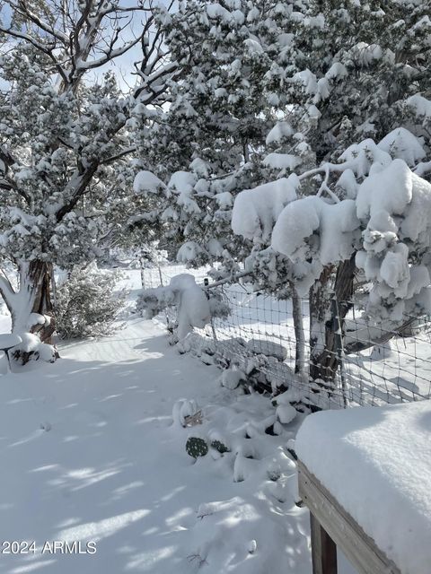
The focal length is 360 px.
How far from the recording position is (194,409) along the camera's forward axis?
13.3ft

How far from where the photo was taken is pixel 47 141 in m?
5.75

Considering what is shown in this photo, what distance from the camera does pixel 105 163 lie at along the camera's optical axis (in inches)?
285

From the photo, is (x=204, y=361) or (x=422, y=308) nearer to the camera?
(x=422, y=308)

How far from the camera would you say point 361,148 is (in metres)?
2.78

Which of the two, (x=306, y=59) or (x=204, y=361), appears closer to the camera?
(x=306, y=59)

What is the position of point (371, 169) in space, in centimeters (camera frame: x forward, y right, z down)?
(237, 104, -78)

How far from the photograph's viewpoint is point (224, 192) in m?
3.93

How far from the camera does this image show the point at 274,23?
4.29m

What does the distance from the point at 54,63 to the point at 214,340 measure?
598 cm

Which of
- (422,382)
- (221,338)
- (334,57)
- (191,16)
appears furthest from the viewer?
(221,338)

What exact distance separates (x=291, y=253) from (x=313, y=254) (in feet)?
0.66

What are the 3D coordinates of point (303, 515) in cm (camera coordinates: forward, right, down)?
(260, 64, 167)

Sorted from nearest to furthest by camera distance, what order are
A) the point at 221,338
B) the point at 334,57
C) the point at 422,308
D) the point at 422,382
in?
the point at 422,308, the point at 334,57, the point at 422,382, the point at 221,338

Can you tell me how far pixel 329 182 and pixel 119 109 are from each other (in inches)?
152

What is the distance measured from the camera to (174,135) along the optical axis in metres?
4.75

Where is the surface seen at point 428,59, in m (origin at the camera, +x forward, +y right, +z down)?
(3.66, 2.19, -2.34)

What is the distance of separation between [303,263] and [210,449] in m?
2.03

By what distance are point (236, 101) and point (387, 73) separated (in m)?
1.59

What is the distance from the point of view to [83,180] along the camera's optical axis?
6.84 metres

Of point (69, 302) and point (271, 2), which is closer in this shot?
point (271, 2)

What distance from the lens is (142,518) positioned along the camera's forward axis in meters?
2.66

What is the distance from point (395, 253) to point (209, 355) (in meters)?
4.86
